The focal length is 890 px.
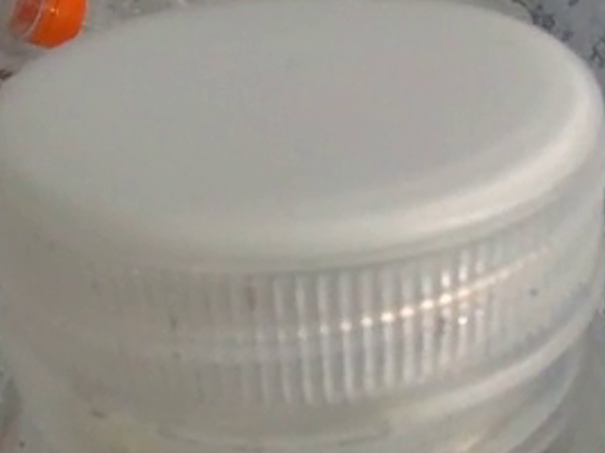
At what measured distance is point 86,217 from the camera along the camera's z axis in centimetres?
7.1

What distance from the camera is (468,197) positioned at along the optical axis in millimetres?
71

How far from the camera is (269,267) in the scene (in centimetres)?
6.7

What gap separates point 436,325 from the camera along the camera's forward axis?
0.072 meters

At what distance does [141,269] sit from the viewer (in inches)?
2.72

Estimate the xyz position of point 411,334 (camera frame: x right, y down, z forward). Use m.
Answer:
(0.009, 0.009, 0.071)

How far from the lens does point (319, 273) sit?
6.8 centimetres

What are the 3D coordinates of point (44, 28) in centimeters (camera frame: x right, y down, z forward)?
(-9.9, -7.6, 34.8)

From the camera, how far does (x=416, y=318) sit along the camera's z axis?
0.233ft

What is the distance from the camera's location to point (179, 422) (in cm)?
7.3
